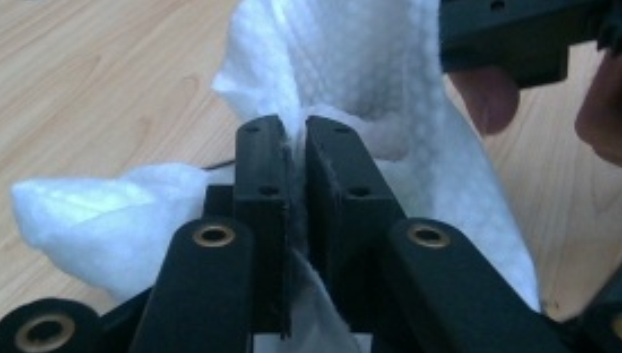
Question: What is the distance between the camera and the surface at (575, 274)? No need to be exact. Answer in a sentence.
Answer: The z-distance from the camera to the surface at (575, 274) is 23 cm.

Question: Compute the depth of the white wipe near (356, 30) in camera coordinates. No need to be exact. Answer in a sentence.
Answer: From where the picture was taken, the white wipe near (356, 30) is about 12 cm away.

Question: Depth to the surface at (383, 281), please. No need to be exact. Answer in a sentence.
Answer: The estimated depth of the surface at (383, 281) from the camera is 7 cm.

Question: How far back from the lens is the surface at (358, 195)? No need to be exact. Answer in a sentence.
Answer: The surface at (358, 195) sits 8 cm from the camera.

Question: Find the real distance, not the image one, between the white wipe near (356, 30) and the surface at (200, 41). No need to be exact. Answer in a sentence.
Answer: The distance separating the white wipe near (356, 30) and the surface at (200, 41) is roughly 21 cm.

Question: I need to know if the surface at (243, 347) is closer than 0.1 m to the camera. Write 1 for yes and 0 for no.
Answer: 1

